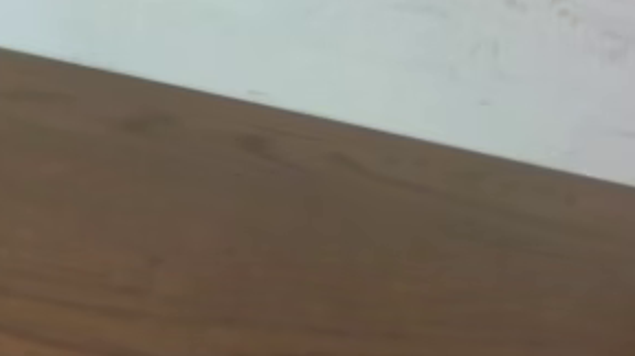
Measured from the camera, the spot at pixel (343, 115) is 64.8 cm away.
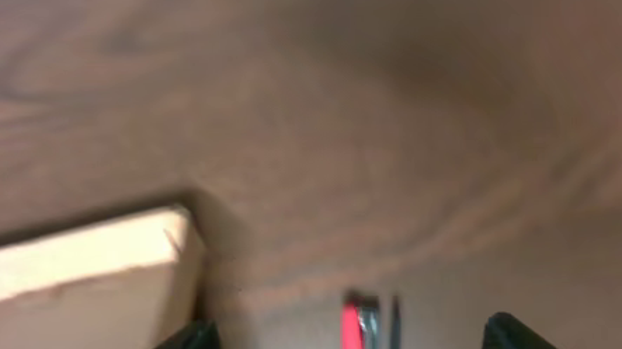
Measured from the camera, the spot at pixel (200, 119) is 36.9 cm away.
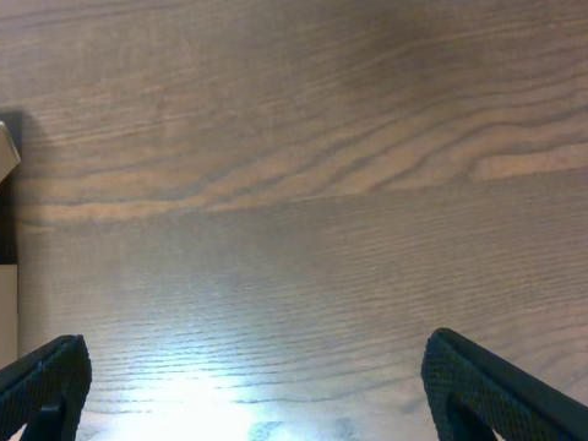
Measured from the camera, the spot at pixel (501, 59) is 34.0 cm away.
